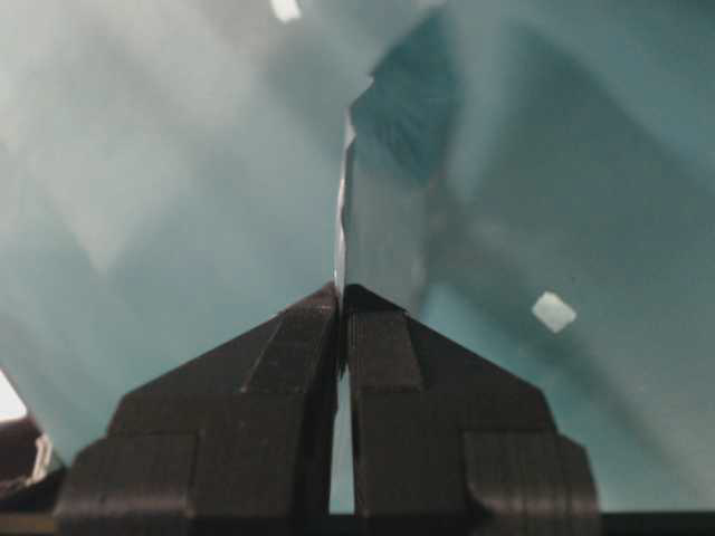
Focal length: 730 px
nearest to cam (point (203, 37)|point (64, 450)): point (203, 37)
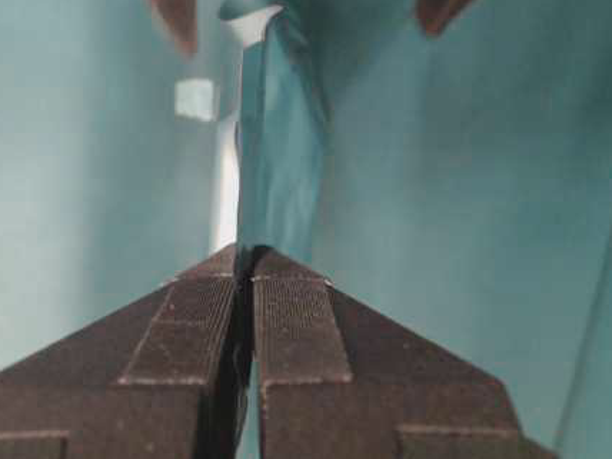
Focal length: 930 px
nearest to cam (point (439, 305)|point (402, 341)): point (402, 341)
